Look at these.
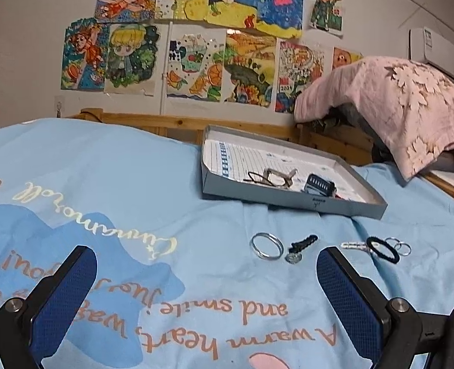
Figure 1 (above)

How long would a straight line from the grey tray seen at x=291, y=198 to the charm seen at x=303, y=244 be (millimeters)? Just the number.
79
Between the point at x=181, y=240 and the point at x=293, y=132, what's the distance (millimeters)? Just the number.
1137
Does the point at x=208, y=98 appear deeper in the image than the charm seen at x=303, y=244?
Yep
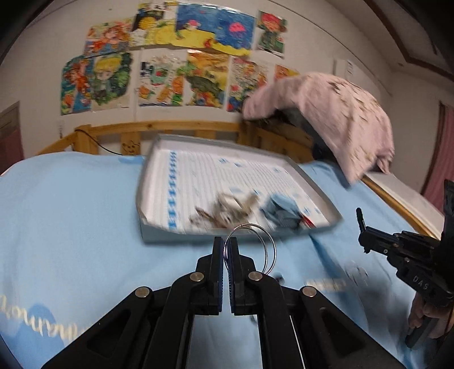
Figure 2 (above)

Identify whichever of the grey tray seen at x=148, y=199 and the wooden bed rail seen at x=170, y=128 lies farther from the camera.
wooden bed rail
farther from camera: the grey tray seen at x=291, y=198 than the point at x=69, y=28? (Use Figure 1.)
Nope
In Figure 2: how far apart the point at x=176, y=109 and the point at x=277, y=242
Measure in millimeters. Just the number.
956
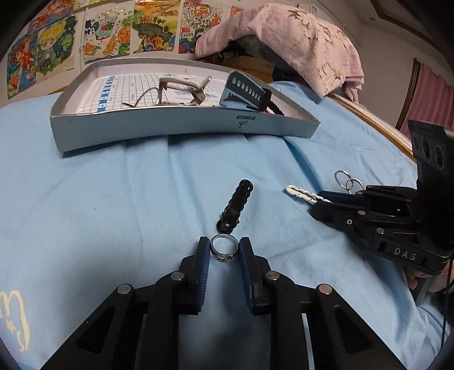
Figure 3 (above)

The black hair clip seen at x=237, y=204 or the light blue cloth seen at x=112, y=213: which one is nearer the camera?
light blue cloth
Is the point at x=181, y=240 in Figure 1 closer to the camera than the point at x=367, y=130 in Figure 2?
Yep
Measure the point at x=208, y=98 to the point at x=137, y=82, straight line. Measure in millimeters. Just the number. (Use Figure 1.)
352
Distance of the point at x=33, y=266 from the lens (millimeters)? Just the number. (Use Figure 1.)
178
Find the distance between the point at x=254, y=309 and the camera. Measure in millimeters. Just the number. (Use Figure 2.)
63
